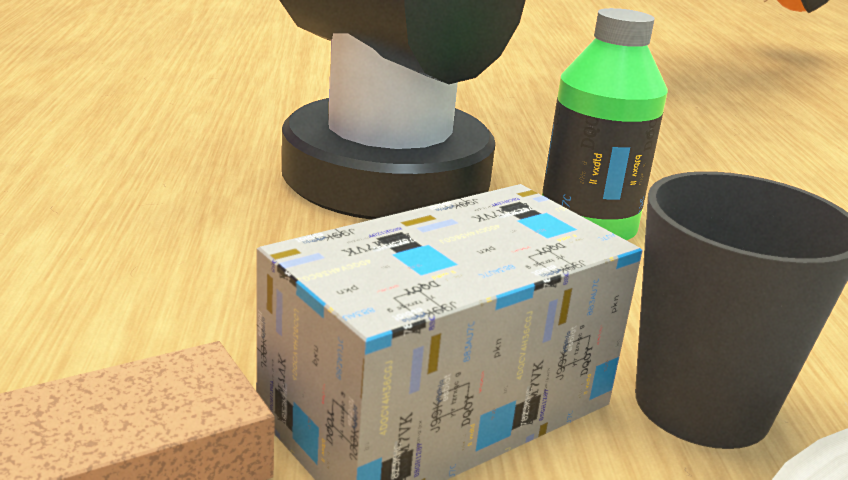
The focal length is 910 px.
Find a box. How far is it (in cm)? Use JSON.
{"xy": [439, 334], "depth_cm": 29.1}
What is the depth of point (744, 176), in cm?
37.5
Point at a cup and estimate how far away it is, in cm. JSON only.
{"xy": [732, 301], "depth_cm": 32.0}
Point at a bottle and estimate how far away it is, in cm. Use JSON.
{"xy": [607, 124], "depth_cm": 48.2}
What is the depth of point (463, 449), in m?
0.325
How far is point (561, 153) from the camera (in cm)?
50.4
